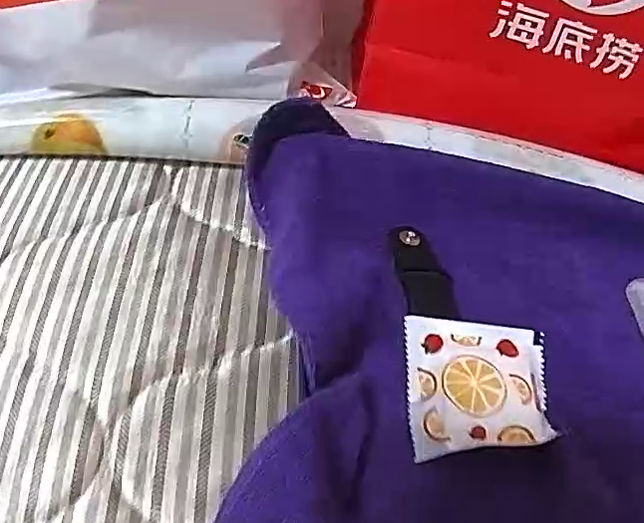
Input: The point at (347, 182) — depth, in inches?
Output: 11.5 inches
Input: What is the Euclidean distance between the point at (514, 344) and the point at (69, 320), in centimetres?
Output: 19.1 centimetres
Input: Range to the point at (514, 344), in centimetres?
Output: 25.4 centimetres
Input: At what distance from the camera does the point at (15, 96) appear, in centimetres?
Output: 29.8 centimetres
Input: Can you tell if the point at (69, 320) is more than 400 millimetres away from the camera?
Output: nope
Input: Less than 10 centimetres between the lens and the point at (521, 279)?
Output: nope
